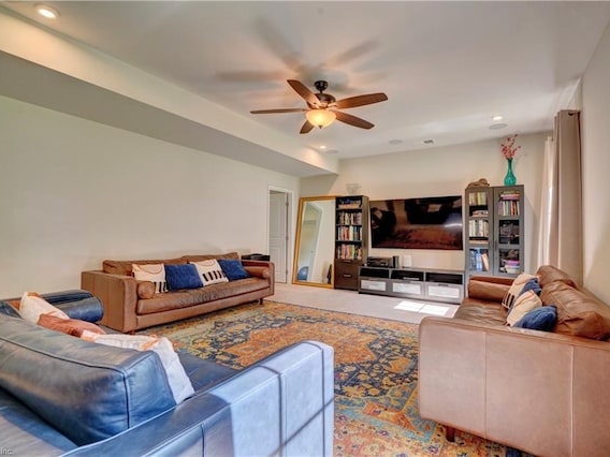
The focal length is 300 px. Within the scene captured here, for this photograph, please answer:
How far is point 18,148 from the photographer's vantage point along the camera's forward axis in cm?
314

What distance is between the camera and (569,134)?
276cm

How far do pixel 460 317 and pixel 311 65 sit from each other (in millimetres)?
2626

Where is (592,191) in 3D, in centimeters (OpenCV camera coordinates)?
(239, -31, 238)

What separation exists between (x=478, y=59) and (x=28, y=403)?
3548mm

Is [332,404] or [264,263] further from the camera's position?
[264,263]

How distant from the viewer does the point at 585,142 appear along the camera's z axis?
256cm

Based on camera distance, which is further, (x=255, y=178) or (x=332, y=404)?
(x=255, y=178)

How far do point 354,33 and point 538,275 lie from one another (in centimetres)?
277

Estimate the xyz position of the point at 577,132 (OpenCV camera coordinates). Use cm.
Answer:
(260, -92, 273)

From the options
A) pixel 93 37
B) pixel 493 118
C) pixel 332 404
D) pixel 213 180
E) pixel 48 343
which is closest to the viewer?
pixel 48 343

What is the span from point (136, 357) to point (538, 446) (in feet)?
5.58

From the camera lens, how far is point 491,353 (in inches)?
55.1

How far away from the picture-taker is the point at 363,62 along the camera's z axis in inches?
108

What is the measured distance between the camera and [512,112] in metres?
3.70

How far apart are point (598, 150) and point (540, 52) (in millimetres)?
976

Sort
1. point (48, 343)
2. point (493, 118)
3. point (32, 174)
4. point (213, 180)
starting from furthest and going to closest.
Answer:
point (213, 180), point (493, 118), point (32, 174), point (48, 343)

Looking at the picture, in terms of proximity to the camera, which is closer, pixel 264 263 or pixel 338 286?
pixel 264 263

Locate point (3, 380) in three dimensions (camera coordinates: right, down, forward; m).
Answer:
(-0.88, 0.45, 0.93)

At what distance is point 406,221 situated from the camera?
541 centimetres

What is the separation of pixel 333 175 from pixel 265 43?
410 centimetres

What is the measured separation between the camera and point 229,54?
8.78 feet

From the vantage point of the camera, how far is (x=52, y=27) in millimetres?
2445
